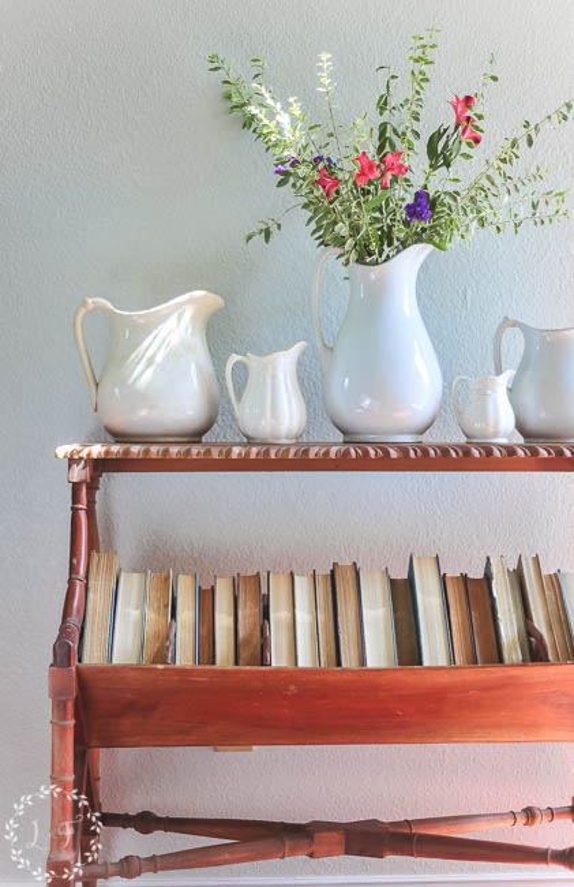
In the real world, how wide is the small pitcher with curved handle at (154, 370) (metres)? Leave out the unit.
0.21
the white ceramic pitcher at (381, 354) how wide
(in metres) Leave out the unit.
0.17
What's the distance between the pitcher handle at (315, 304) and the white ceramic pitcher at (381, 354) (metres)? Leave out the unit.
0.16
